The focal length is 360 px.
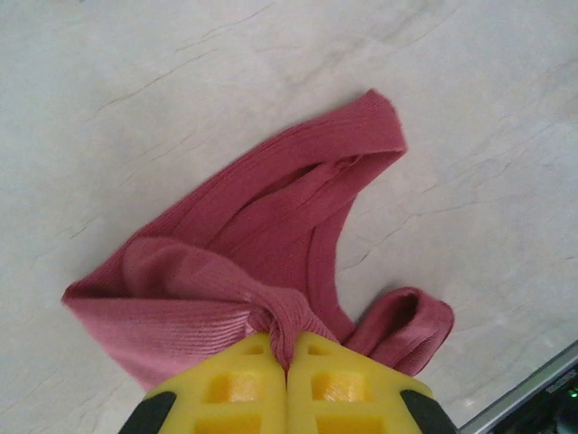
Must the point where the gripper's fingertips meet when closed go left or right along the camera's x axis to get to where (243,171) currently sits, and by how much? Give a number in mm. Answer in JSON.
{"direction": "left", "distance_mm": 23}

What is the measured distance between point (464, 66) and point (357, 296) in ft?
0.57

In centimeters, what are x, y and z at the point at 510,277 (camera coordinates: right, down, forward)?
(20.3, 5.3, 31.5)

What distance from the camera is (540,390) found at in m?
0.38

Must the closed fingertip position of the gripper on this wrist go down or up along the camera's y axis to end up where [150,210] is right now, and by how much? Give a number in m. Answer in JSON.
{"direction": "up", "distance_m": 0.039}

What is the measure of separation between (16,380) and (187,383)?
0.18 metres

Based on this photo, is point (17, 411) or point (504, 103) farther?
point (504, 103)

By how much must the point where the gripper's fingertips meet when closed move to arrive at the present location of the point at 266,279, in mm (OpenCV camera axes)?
(-11, 2, 123)

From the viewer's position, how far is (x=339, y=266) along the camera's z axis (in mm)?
241

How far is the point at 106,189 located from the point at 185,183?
3.9 cm

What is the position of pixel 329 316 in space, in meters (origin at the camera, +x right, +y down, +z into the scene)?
(0.031, 0.068, 0.244)

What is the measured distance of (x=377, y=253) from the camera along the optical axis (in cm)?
25.0

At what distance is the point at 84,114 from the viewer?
0.16m

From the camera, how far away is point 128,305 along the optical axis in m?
0.15

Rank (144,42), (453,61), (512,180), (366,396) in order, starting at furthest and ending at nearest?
(512,180) → (453,61) → (144,42) → (366,396)

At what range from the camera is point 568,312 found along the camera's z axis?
36.8 cm

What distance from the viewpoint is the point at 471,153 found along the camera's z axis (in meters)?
0.26

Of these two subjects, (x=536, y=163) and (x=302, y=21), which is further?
(x=536, y=163)

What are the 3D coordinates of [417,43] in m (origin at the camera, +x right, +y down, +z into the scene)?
(0.083, -0.108, 0.218)

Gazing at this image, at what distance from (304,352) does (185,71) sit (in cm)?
15.0

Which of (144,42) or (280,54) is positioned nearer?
(144,42)

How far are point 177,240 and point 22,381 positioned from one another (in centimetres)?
11.1

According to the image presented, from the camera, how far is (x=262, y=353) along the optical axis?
0.256 feet

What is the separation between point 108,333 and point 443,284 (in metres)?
0.24

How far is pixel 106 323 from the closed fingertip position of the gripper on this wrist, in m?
0.10

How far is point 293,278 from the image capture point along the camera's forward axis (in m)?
0.22

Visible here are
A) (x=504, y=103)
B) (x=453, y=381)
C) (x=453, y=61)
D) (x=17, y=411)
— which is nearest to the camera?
(x=17, y=411)
